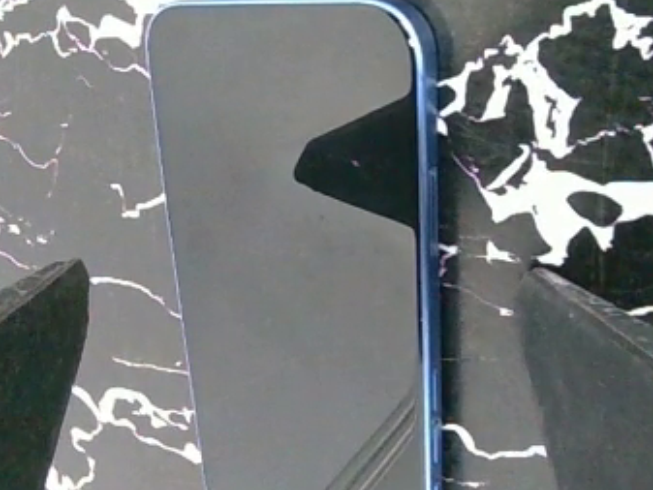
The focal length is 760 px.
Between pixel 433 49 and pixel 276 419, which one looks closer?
pixel 433 49

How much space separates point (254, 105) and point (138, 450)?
0.471ft

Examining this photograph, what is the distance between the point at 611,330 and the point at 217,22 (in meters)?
0.102

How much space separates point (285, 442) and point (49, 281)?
94 millimetres

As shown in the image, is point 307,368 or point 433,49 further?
point 307,368

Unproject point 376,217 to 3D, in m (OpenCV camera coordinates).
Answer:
(0.010, -0.006, 0.159)

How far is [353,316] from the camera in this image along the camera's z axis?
0.174 m

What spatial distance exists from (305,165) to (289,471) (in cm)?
9.0

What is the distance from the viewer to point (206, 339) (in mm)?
205

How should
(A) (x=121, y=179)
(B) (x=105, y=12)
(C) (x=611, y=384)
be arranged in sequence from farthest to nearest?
(A) (x=121, y=179), (B) (x=105, y=12), (C) (x=611, y=384)

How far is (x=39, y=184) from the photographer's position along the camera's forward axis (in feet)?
0.755

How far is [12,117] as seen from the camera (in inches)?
8.87

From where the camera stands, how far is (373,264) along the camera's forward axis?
16.5 cm

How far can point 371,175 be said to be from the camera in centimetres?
15.6

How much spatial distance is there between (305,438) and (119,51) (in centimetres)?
11.1

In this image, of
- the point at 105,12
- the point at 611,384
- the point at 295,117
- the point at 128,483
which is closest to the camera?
the point at 611,384

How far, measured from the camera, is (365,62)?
0.147 metres

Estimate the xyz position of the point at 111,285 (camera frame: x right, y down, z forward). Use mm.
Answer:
(-66, 12, 230)

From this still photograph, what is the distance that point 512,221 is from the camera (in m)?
0.151

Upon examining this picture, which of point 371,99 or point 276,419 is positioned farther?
point 276,419

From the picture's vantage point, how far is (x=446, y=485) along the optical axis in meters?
0.188

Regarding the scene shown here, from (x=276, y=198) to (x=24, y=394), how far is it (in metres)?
0.073

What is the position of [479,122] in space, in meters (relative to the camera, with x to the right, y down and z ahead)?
(0.030, -0.024, 0.146)
